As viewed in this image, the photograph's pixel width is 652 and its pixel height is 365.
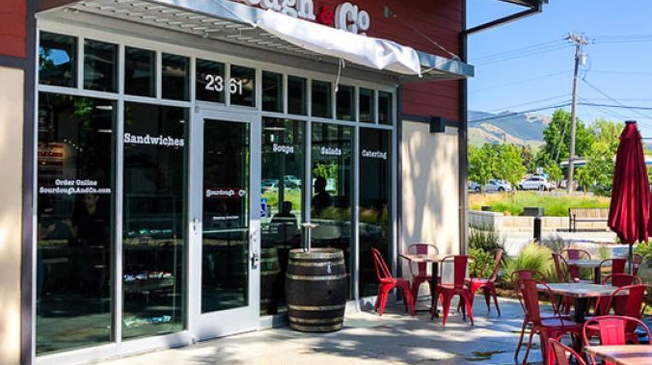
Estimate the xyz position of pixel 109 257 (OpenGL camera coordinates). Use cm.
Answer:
(-199, -69, -667)

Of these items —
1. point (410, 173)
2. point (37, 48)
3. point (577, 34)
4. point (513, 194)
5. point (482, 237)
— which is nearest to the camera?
point (37, 48)

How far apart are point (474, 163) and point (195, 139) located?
50.1 metres

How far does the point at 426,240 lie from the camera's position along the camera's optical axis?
1064 cm

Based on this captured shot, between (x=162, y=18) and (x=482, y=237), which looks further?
(x=482, y=237)

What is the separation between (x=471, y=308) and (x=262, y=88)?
3.59 m

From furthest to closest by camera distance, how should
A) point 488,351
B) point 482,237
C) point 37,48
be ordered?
1. point 482,237
2. point 488,351
3. point 37,48

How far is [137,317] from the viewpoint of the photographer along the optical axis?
6941mm

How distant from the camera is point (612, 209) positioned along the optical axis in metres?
7.67

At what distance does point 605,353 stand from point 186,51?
4952mm

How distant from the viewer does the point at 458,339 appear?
305 inches

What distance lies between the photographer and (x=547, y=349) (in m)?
6.37

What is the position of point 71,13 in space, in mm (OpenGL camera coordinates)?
(-2159, 1443, -6157)

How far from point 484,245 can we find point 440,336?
5168 mm

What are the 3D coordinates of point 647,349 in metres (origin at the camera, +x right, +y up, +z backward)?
(1.87, -0.97, -4.20)

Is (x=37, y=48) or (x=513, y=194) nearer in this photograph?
(x=37, y=48)

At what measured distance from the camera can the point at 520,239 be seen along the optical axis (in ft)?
66.4

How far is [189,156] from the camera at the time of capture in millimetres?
7334

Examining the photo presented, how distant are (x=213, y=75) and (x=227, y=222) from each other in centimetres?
157

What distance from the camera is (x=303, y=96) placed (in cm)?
871

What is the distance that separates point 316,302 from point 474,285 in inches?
84.6

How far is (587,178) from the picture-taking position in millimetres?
46722

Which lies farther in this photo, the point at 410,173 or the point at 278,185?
the point at 410,173
